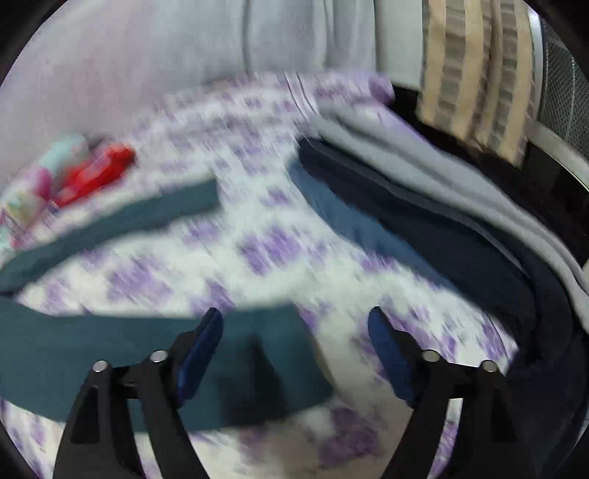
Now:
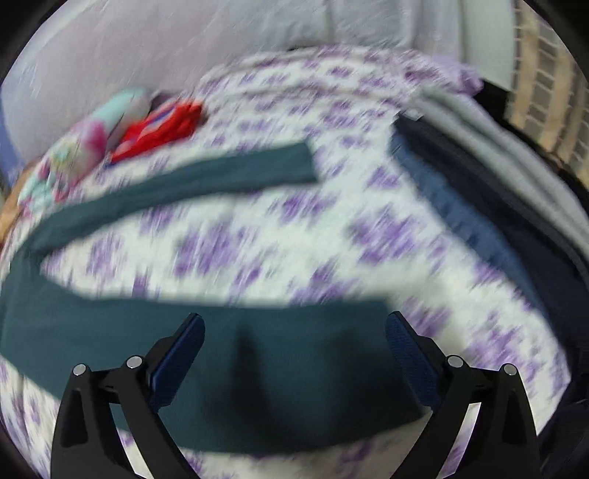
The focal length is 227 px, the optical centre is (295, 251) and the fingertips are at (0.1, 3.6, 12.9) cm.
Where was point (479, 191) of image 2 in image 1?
[364, 193]
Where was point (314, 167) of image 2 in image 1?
[220, 196]
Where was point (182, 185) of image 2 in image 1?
[113, 226]
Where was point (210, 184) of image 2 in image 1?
[136, 222]
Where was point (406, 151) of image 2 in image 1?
[299, 171]
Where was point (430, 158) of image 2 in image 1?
[320, 173]
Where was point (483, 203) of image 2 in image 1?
[371, 201]
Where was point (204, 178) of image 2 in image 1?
[131, 217]
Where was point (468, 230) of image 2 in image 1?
[350, 230]
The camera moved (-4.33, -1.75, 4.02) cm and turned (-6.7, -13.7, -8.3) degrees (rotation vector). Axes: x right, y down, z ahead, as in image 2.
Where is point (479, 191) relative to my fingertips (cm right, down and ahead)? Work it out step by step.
Match in image 1: (364, 193)
Lens distortion: too large to triangulate
Depth by eye ≈ 17.4 cm
Right of the camera ≈ 19.3 cm
Down from the camera ≈ -6.3 cm
From the fingertips = (right, down, depth) − fingertips = (19.3, -6.3, 17.4) − (0.1, 3.6, 12.9) = (19.2, -9.9, 4.5) cm
Between the fingers? no
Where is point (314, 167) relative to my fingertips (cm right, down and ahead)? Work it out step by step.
Match in image 1: (220, 196)
Lens distortion: too large to triangulate
Depth by eye ≈ 26.4 cm
Right of the camera ≈ 2.3 cm
Down from the camera ≈ -10.3 cm
From the fingertips = (right, down, depth) − fingertips = (2.3, -10.3, 26.4) − (0.1, 3.6, 12.9) = (2.2, -13.9, 13.5) cm
Between the fingers? no
